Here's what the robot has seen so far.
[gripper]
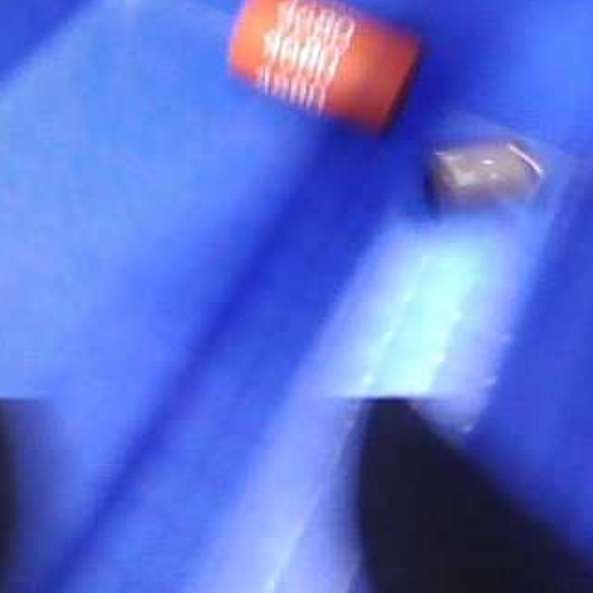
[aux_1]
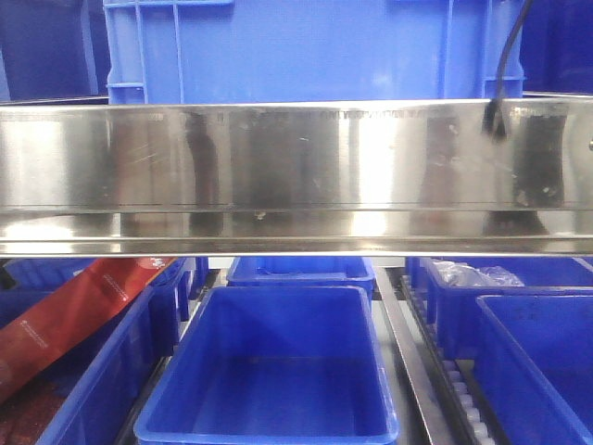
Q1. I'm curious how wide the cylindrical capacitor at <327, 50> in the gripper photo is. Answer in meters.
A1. 0.048

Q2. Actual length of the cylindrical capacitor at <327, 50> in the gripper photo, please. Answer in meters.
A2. 0.085

